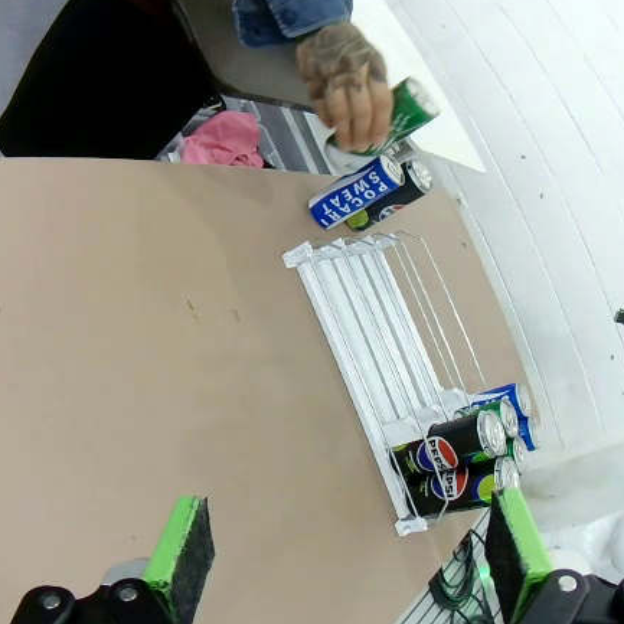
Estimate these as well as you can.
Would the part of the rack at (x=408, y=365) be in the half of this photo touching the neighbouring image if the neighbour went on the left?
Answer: No
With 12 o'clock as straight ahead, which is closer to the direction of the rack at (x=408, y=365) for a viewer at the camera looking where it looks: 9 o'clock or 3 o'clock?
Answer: 3 o'clock
